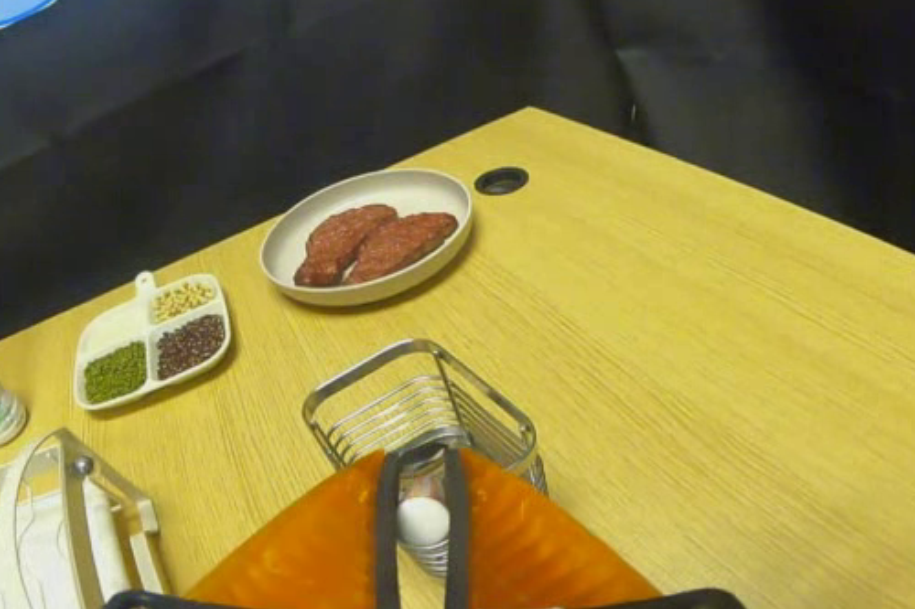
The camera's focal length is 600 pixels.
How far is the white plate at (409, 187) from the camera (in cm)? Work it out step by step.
Real size: about 18.9 cm
Edge pixels: (266, 272), (473, 203)
Apparent size = sqrt((473 - 266)^2 + (272 - 203)^2) = 218 px
Distance from the camera = focal length * real size / apparent size = 600 * 18.9 / 218 = 52.0 cm
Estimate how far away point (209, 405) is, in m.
0.381
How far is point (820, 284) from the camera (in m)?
0.333
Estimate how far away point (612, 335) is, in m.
0.352
